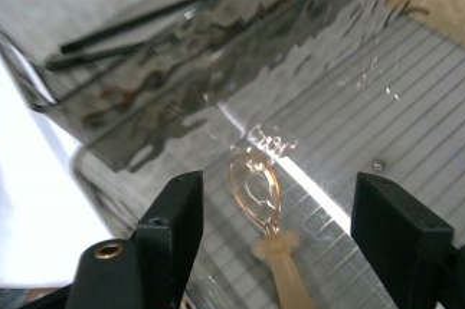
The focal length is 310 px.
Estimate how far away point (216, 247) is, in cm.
18.3
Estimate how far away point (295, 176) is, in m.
0.196
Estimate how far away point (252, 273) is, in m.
0.174
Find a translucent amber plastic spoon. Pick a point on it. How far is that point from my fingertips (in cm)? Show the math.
Where the fingertips would meet: pixel (272, 189), depth ≈ 11.2 cm
Translucent amber plastic spoon: pixel (252, 178), depth ≈ 19.8 cm
Forward = object depth − fingertip depth = 19.8 − 11.2 = 8.6 cm
Right of the fingertips ≈ -0.6 cm
Down from the fingertips ≈ -0.2 cm
Distance = √(forward² + right² + down²) = √(8.6² + (-0.6)² + (-0.2)²) = 8.6 cm
